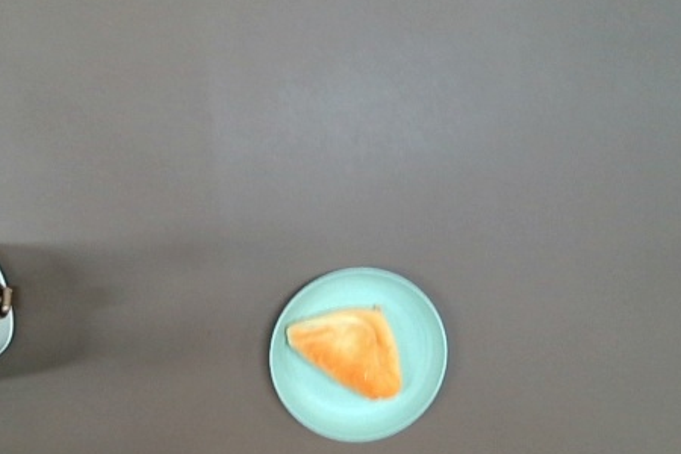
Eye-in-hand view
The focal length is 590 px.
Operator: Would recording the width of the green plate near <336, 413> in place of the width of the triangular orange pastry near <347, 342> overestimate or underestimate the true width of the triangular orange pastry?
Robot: overestimate
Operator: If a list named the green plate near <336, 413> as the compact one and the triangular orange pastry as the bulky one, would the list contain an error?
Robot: yes
